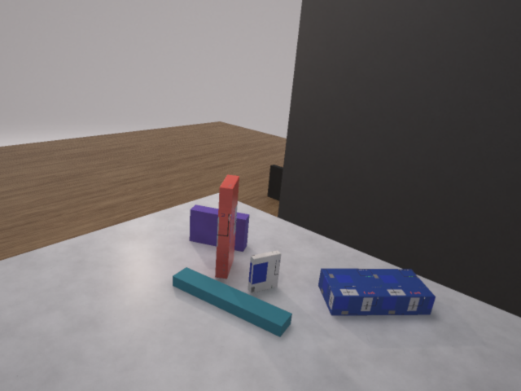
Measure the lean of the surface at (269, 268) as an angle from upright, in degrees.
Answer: 0 deg
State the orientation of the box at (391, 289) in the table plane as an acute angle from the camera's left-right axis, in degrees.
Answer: 7 deg
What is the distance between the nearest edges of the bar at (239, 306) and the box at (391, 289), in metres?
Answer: 0.069 m
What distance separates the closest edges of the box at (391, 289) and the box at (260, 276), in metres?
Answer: 0.073 m
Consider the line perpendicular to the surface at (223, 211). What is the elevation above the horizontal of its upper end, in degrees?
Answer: 0 deg
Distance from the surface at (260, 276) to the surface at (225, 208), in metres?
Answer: 0.124 m
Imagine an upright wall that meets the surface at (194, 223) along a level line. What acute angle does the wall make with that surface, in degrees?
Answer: 0 deg
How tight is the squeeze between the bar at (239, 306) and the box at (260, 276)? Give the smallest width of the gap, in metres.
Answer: 0.026 m
